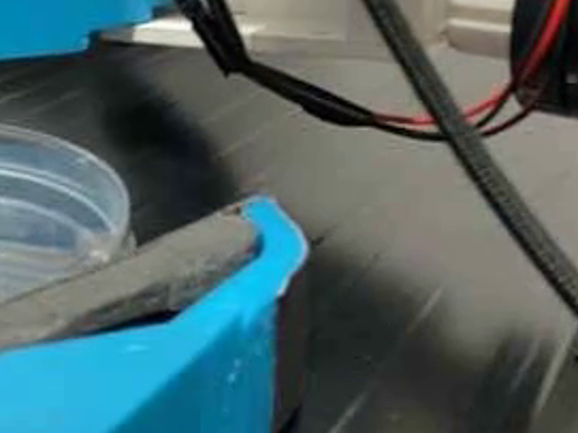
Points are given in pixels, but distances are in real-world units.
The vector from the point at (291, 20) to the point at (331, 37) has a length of 1.2 cm.
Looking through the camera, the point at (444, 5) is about 21.7 cm away.
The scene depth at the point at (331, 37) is 23.7 cm.
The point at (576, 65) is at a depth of 19.6 cm.
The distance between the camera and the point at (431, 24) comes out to 21.6 cm.
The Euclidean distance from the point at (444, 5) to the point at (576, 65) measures 3.5 cm.
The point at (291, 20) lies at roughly 24.0 cm from the camera.
